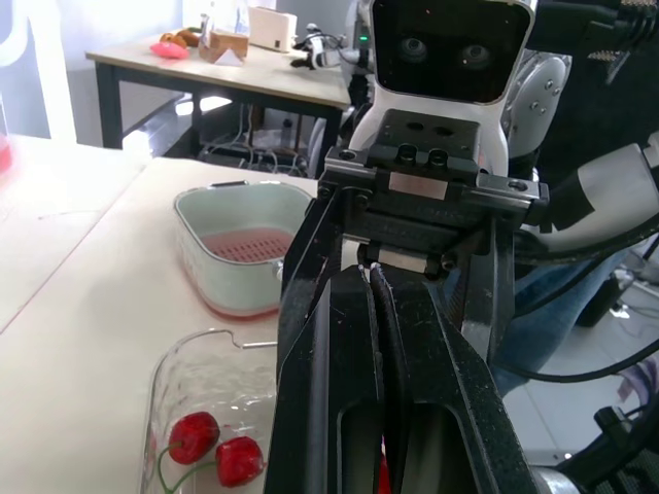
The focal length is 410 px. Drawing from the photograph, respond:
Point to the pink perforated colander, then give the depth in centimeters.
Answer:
(252, 244), 46.1 centimeters

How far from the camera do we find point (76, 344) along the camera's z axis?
323mm

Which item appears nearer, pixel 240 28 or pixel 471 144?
pixel 471 144

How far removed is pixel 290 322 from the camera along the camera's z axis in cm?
10.3

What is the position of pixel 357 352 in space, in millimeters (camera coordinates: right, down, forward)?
(4, 17, 63)

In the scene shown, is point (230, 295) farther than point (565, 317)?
No

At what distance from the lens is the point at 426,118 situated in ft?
0.45

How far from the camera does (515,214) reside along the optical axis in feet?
0.41

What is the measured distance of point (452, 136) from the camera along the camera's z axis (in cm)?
13.3

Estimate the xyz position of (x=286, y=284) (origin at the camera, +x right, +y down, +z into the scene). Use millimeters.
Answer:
(-12, 11, 110)

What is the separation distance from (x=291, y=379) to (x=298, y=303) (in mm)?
42

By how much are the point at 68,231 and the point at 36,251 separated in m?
0.04

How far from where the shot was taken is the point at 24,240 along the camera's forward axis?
42.1 cm

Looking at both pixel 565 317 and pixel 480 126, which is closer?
pixel 480 126

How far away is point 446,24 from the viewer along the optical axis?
11.0 cm

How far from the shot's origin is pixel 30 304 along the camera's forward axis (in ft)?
1.15

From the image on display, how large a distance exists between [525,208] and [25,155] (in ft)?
2.24

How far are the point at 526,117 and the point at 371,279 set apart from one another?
7.85 inches
